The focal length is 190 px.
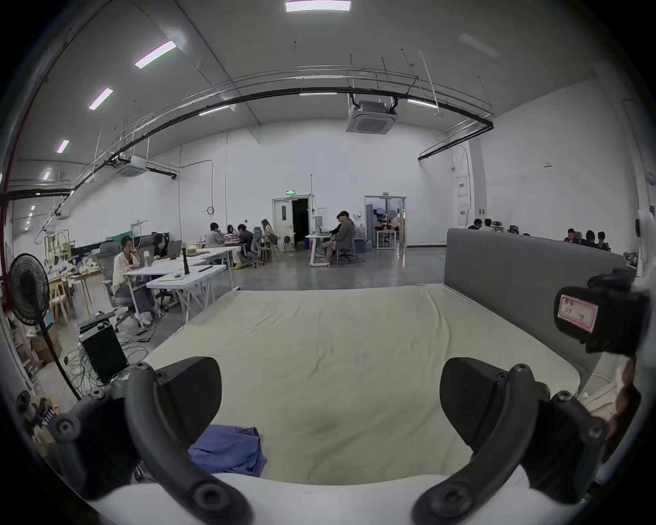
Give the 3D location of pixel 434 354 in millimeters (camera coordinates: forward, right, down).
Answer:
(697, 454, 394)

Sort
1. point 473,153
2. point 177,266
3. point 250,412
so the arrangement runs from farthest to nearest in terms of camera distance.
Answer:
point 473,153
point 177,266
point 250,412

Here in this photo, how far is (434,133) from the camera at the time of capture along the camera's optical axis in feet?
20.793

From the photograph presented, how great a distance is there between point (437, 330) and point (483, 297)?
54.0 cm

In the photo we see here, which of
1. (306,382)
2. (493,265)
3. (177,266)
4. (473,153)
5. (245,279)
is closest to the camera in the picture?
(306,382)

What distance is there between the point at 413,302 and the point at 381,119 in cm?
391.1

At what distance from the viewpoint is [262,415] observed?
45.8 cm

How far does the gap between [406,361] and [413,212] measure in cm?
757.7

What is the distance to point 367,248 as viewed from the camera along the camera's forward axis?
6.568m

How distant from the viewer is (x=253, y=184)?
6.790 meters

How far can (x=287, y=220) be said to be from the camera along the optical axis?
7157 mm

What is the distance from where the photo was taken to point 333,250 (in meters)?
4.742

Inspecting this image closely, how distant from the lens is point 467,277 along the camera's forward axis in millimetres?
1232

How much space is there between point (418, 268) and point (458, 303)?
141.53 inches

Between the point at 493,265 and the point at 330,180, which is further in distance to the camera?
the point at 330,180

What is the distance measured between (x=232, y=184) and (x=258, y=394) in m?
8.011

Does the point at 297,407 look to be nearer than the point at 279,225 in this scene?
Yes

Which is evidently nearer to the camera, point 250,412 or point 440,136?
point 250,412

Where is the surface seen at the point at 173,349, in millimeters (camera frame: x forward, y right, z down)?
(713, -778, 435)

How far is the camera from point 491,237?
3.154ft

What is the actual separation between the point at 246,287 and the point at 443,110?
8.086 m

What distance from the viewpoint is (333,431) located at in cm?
41.1

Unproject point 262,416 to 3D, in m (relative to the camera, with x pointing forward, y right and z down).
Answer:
(0.454, -0.203, 0.471)
